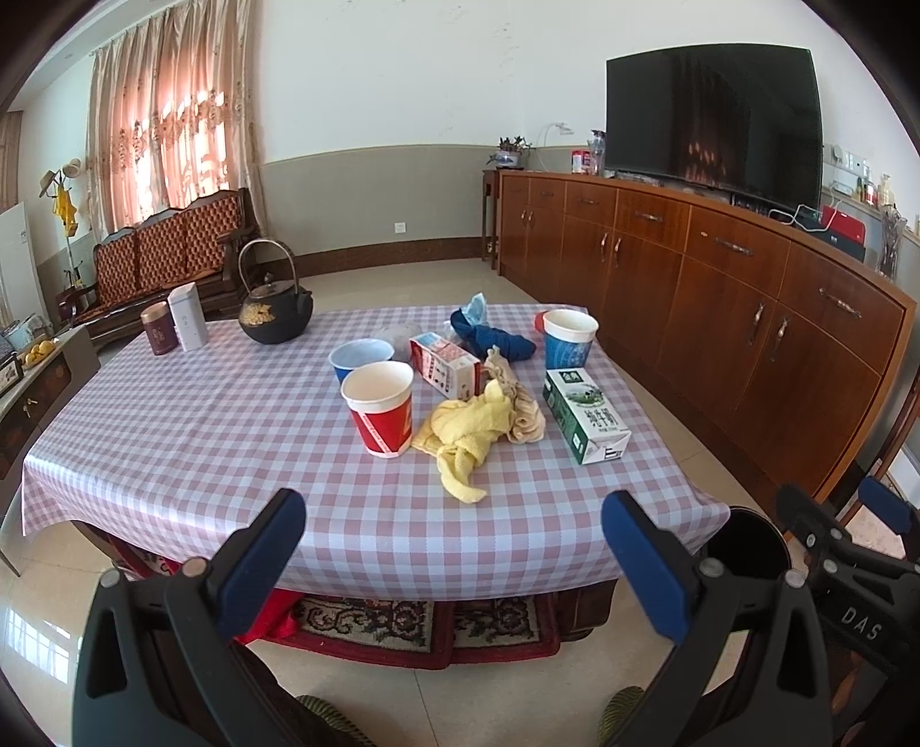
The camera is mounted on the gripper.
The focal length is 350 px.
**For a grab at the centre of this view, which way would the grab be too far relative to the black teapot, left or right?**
Right.

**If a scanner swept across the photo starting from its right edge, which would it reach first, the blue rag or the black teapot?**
The blue rag.

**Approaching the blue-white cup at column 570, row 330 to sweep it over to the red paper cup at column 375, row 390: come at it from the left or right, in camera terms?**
Right.

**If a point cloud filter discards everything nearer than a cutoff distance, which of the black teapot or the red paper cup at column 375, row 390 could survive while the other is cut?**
The black teapot.

